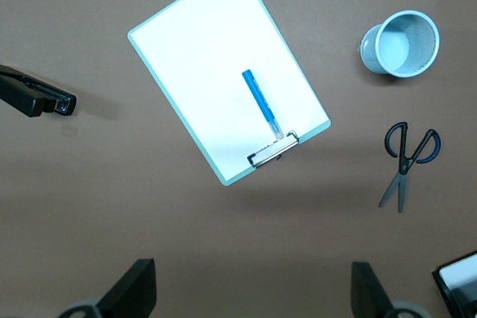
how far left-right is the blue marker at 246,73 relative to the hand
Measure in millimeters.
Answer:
Left: 38 mm.
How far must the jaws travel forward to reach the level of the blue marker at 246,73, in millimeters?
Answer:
407 mm.
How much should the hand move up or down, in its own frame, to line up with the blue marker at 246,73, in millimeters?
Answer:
Up: 137 mm.
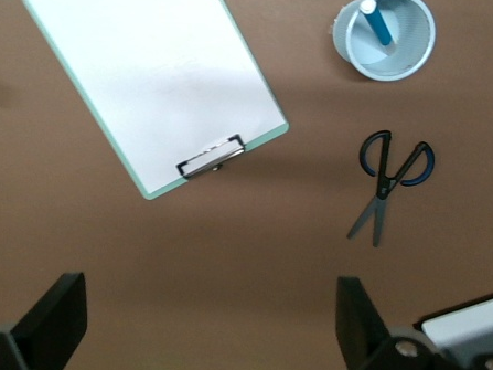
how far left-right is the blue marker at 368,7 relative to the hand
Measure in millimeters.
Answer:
Right: 134 mm.
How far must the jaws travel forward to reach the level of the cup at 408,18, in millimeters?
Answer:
325 mm.
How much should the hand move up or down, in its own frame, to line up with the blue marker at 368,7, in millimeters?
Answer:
Up: 149 mm.
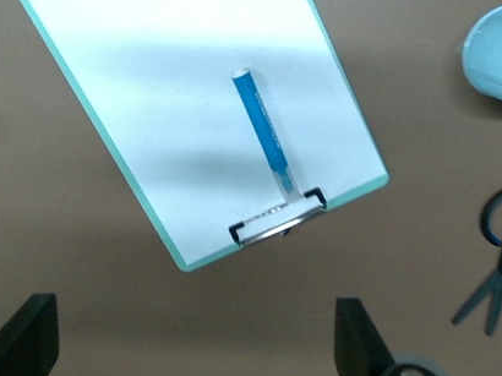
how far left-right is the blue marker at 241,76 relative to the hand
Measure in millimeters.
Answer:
Right: 22 mm.
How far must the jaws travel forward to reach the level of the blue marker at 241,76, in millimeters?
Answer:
252 mm.
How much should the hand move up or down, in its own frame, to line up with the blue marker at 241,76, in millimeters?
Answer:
Up: 82 mm.
